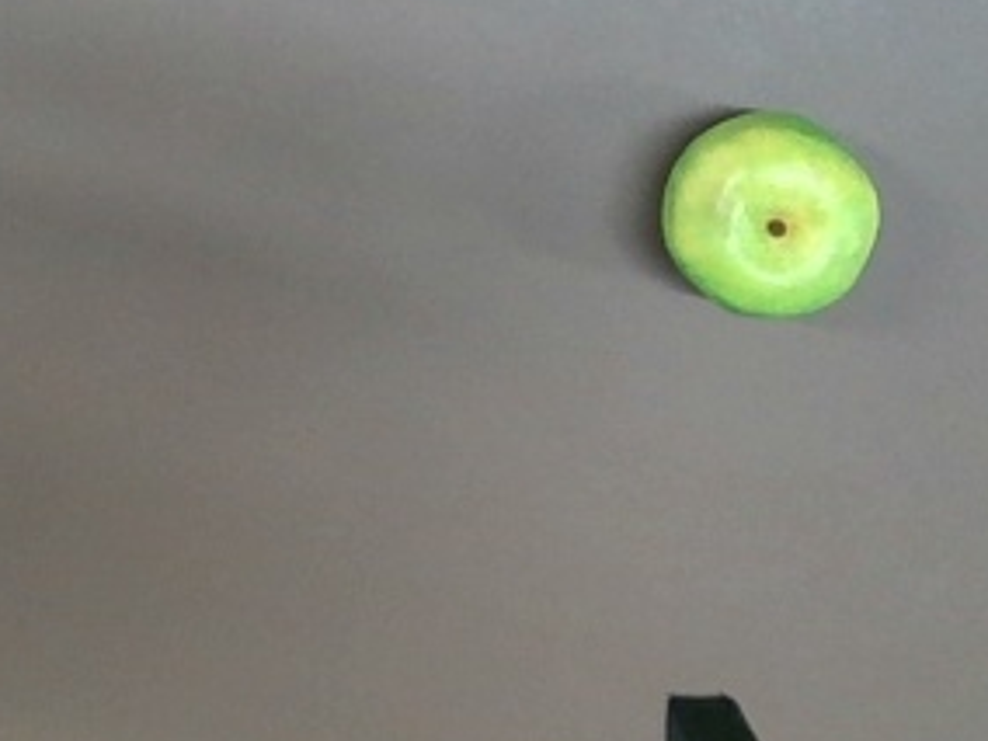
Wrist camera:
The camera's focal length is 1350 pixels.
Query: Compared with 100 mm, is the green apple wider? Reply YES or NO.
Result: NO
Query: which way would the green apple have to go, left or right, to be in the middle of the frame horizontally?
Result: left
